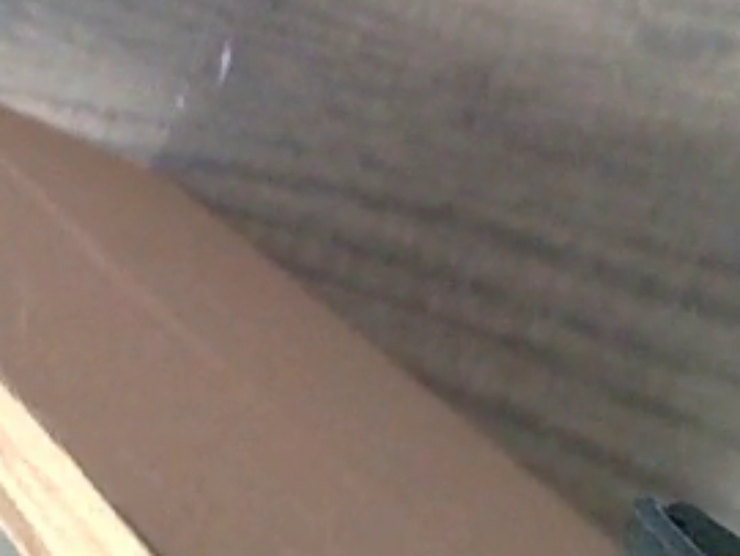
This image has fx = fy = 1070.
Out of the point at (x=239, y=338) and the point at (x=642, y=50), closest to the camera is the point at (x=239, y=338).
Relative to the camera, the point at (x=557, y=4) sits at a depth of 10 in.
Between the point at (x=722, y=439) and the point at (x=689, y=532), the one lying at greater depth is the point at (x=722, y=439).
